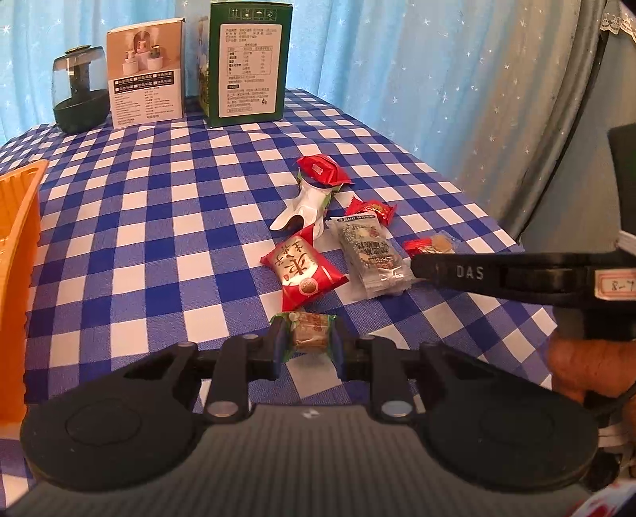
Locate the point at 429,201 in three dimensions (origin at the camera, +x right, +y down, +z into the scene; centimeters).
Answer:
(14.7, -6.2, 34.2)

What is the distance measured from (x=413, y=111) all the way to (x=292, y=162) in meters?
0.62

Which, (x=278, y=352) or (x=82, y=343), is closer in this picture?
(x=278, y=352)

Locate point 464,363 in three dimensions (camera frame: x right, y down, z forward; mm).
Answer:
(47, 34, 78)

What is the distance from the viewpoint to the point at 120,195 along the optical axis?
27.3cm

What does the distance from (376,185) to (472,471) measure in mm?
341

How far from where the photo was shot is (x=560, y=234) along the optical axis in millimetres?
816

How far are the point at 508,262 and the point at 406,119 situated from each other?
32.96 inches

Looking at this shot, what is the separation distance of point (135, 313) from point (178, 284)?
41mm

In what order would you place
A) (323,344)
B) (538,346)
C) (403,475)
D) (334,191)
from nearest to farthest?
(403,475), (323,344), (538,346), (334,191)

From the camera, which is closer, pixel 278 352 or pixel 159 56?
pixel 278 352

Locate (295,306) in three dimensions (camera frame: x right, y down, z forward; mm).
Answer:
(-10, 36, 196)

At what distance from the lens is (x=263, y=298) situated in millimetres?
211

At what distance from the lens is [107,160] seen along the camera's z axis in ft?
1.07

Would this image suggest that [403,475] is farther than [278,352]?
No

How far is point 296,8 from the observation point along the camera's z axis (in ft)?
1.74

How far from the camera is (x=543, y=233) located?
35.39 inches

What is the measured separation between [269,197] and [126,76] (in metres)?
0.36

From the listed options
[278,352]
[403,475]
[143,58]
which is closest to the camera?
[403,475]

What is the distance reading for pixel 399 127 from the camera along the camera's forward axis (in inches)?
32.41

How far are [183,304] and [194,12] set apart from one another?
2.126 ft

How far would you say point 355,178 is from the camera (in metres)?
0.36

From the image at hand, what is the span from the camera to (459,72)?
70.8 cm
